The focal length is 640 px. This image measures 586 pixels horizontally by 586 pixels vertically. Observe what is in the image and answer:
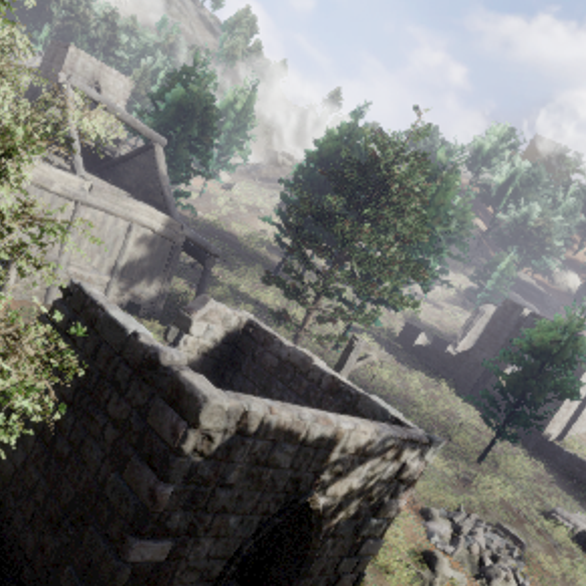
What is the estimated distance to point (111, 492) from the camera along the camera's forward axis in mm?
8188

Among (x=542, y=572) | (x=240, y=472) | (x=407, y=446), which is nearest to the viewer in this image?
(x=240, y=472)

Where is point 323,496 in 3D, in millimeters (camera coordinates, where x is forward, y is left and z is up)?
(10191, -456, -3315)

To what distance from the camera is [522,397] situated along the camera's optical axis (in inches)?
1141

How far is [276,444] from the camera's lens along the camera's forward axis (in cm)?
888

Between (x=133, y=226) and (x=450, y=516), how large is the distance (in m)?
15.9

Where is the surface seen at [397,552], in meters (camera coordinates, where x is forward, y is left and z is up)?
(17.54, -2.85, -7.26)

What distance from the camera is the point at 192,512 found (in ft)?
27.1

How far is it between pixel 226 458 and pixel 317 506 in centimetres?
249

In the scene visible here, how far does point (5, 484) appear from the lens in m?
10.2

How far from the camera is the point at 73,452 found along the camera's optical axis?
9.13 m

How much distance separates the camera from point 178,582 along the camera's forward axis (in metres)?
8.68

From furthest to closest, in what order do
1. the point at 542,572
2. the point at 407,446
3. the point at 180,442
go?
the point at 542,572, the point at 407,446, the point at 180,442

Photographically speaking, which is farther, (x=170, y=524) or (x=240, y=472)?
(x=240, y=472)

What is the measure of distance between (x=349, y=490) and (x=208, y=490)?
3.17 meters

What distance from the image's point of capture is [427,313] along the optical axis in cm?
6339

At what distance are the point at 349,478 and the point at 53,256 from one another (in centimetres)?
1668

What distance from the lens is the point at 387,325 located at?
4735 cm

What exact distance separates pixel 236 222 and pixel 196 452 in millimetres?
53320

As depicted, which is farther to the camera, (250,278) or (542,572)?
(250,278)

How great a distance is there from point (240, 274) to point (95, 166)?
531 inches

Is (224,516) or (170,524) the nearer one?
(170,524)

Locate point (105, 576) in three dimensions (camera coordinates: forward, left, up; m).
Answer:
(7.84, 2.49, -3.77)
